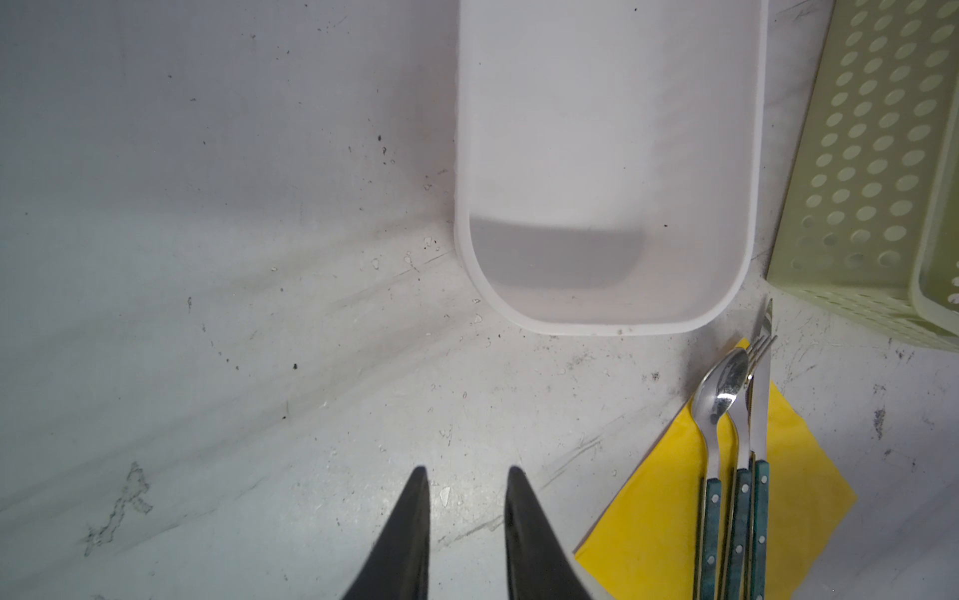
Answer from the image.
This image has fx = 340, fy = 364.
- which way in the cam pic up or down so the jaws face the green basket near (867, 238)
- up
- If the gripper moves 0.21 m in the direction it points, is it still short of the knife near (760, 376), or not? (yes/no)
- no
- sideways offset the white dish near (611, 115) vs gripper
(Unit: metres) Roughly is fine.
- 0.10 m to the right
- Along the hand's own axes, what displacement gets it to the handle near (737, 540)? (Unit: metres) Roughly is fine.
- 0.21 m to the right, then 0.19 m down, then 0.09 m forward
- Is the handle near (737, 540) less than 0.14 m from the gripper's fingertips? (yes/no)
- no
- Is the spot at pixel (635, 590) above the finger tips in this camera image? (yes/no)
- no
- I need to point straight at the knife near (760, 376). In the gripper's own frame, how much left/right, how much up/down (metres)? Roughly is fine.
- 0.24 m to the right, then 0.09 m down
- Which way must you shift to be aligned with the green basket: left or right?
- right
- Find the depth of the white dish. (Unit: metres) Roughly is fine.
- 0.23 m
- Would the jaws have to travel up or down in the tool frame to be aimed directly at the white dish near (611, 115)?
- up
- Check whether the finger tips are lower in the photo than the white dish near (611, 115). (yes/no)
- yes
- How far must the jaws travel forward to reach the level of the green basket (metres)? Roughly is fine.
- 0.14 m
